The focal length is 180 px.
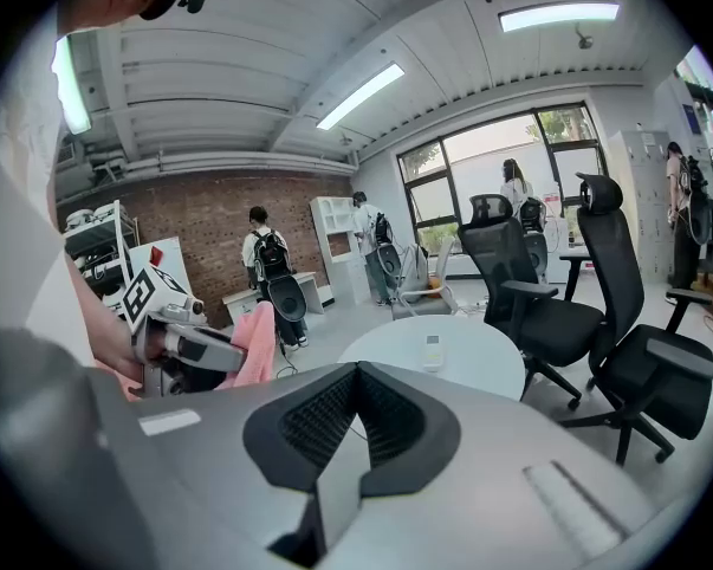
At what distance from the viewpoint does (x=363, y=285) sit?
3095 mm

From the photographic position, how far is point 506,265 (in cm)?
82.9

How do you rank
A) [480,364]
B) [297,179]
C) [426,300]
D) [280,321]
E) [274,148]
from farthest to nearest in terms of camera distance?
[297,179] > [274,148] > [280,321] > [426,300] > [480,364]

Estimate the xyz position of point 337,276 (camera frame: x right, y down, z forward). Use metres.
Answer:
(-0.325, -0.151, 3.037)

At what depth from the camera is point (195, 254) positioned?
1818mm

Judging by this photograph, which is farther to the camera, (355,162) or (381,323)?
(355,162)

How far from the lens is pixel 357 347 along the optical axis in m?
0.581

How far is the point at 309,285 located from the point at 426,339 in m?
2.186

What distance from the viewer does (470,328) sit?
0.497 metres

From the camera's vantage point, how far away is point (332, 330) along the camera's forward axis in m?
2.253

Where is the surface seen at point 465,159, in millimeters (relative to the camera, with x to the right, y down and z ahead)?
(1903, -2185, 2396)

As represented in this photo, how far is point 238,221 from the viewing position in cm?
217.9

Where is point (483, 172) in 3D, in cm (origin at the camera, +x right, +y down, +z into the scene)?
(214.9, -189.6, 230.1)

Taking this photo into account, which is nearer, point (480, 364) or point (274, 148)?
point (480, 364)

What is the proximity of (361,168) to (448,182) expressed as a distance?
1873mm

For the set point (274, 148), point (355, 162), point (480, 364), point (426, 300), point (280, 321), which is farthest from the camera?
point (355, 162)

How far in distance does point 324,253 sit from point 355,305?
106.5cm

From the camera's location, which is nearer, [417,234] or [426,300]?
[426,300]

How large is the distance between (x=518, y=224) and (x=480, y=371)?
1104mm

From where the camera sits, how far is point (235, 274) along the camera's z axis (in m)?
2.203

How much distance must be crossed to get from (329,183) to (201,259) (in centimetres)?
264.5

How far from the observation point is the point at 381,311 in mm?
2512

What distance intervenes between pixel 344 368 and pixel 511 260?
46.43 inches
